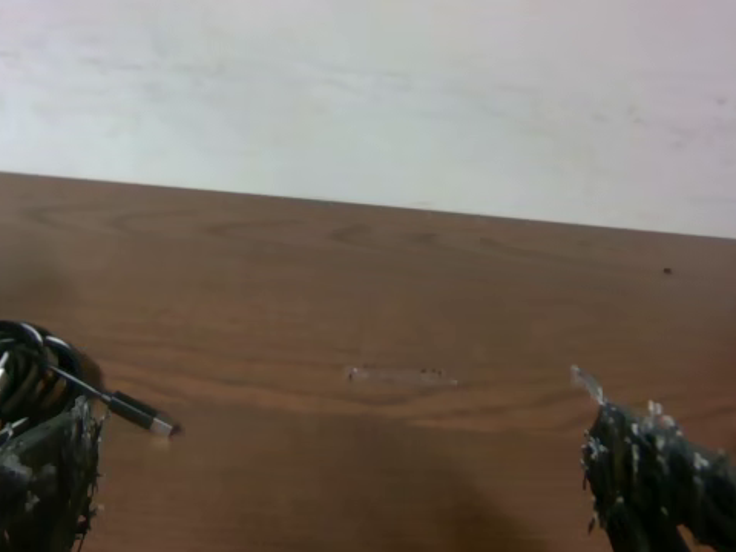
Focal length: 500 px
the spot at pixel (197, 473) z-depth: 10.7 inches
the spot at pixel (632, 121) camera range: 23.0 inches
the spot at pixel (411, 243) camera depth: 21.6 inches
